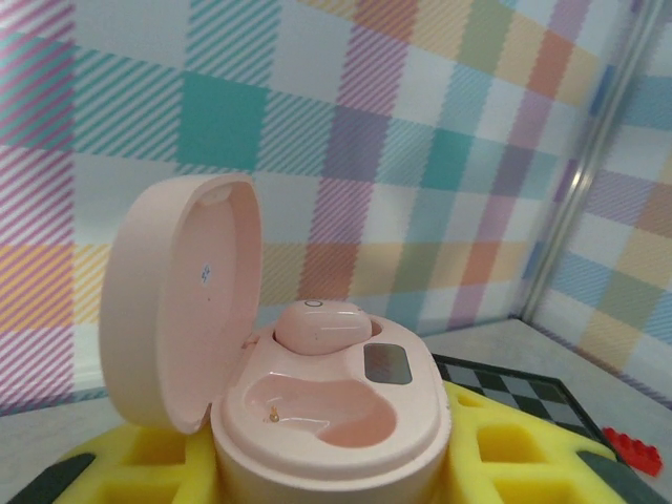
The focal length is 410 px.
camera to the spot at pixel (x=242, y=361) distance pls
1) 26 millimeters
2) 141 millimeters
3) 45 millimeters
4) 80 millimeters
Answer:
4
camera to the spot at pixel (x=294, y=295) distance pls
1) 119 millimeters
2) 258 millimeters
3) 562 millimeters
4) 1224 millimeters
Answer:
3
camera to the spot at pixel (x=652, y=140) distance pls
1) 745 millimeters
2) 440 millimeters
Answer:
1
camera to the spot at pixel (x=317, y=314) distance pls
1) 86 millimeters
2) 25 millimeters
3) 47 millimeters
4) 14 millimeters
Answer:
1
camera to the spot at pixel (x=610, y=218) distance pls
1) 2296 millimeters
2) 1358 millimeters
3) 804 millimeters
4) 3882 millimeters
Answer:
3
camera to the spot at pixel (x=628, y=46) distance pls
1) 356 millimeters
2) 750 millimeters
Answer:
2
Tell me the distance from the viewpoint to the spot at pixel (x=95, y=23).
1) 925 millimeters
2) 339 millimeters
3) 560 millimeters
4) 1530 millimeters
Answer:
2
